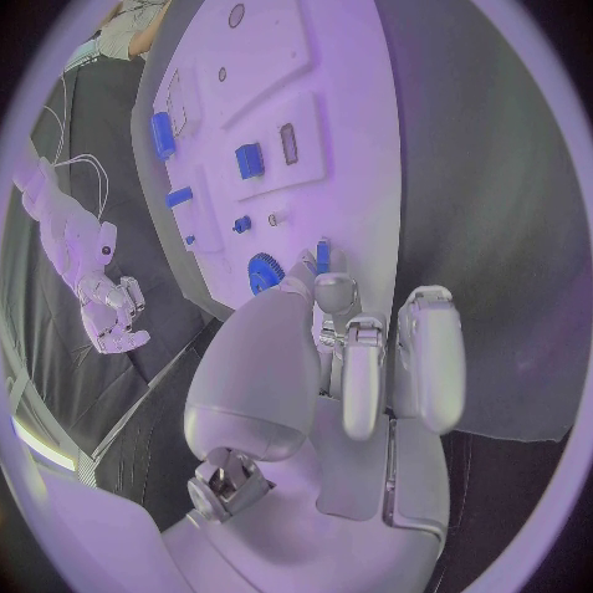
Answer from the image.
**Question:** Find the gear. Give the pixel, then the depth in centimeters. Answer in JSON.
**Answer:** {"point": [264, 275], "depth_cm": 19.5}

